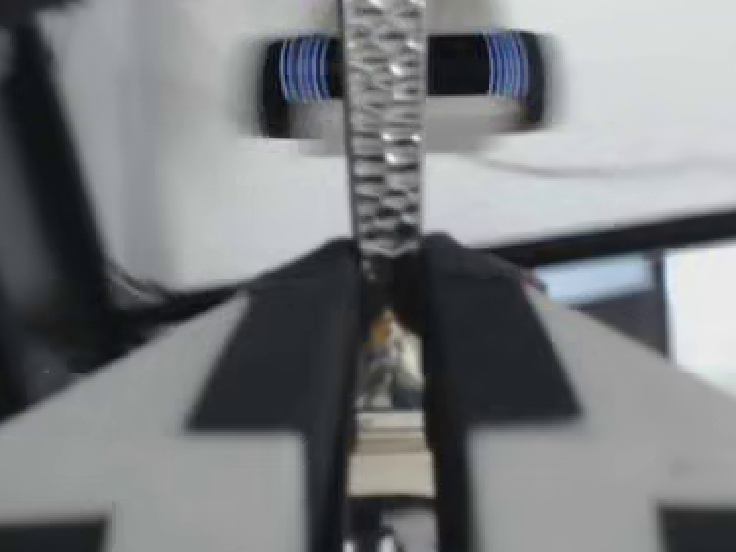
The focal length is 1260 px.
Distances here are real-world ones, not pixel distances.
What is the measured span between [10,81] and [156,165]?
0.191m

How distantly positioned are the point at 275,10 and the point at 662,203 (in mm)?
322

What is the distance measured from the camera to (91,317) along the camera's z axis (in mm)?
834

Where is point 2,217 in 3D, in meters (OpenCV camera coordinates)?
(-0.207, -0.034, 0.714)

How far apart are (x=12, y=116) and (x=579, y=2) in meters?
0.398

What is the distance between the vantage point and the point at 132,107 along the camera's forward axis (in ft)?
3.056

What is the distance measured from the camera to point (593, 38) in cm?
88.9

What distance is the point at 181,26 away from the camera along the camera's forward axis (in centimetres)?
92.9

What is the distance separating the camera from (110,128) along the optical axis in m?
0.921

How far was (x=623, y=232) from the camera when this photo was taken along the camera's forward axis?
0.918 meters

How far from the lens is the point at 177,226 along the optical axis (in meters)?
0.926

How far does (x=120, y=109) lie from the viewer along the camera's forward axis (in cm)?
93.2

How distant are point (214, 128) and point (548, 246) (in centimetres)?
26.0

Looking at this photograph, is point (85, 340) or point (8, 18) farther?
point (85, 340)

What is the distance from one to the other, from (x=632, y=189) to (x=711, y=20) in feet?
0.444

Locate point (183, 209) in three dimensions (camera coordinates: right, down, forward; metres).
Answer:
(-0.136, -0.049, 0.926)

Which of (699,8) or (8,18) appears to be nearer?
(8,18)

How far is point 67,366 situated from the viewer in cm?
78.3

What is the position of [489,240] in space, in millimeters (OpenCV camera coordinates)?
(90, -26, 929)

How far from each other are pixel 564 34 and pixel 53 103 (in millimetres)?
357
